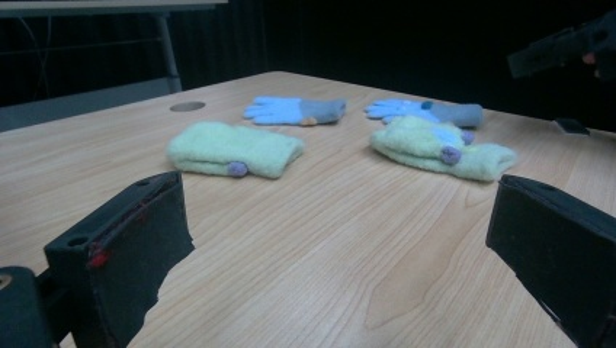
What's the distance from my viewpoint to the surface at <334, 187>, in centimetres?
Depth: 25.3 centimetres.
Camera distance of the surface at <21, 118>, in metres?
It's roughly 1.301 metres from the lens.
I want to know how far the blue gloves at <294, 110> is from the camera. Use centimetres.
It's roughly 39.3 centimetres from the lens.
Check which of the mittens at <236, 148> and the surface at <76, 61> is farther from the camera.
My answer is the surface at <76, 61>.
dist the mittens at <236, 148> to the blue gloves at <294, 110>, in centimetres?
~13.6 centimetres
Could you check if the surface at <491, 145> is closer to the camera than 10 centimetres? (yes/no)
No
